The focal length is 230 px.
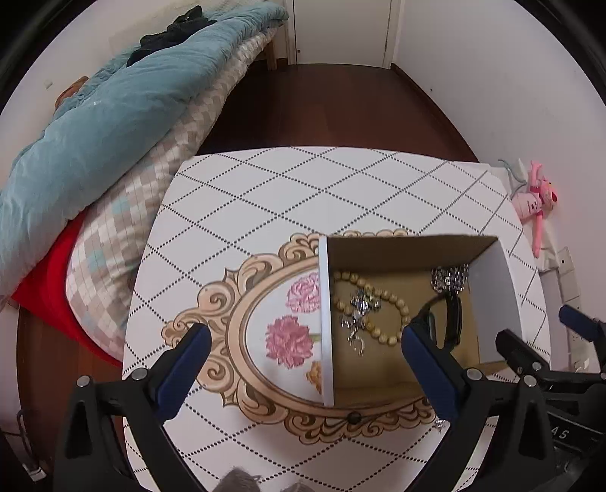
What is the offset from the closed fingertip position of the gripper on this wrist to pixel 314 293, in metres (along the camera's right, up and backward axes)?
(0.010, 0.000, -0.095)

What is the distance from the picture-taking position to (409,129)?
1.058 meters

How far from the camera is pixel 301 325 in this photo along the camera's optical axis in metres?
0.212

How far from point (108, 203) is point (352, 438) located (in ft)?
1.418

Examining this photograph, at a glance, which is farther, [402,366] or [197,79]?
[197,79]

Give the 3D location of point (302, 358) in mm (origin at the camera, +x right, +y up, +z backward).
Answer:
(-2, -92, -199)

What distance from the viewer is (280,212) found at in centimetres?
26.8

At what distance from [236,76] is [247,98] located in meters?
0.803

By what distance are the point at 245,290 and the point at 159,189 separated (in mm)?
250

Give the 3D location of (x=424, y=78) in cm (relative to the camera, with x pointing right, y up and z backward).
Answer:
(84.1, 126.0, -110.3)

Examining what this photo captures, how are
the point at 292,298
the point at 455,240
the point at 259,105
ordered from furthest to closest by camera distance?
1. the point at 259,105
2. the point at 292,298
3. the point at 455,240

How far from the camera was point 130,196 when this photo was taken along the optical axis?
0.276 metres

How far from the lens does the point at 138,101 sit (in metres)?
0.241

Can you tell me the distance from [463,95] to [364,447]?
1444mm

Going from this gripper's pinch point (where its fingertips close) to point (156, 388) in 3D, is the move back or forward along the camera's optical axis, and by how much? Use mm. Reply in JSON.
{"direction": "back", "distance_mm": 73}

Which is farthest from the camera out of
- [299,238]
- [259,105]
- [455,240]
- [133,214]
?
[259,105]

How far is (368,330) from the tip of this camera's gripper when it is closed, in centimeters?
9.8

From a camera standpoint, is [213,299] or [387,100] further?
[387,100]

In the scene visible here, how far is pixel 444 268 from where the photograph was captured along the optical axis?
0.221m

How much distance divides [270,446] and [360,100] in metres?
1.606

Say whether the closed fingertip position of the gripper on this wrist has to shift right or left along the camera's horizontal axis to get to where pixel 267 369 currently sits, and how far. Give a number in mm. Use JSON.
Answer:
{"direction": "left", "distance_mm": 33}

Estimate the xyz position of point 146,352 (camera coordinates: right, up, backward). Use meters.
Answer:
(-0.173, -0.105, -0.197)

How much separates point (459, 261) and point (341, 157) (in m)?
0.209

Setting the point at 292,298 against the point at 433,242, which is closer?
the point at 433,242

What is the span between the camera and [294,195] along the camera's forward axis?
27.9 cm

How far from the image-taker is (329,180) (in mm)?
287

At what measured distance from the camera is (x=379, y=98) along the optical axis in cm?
121.6
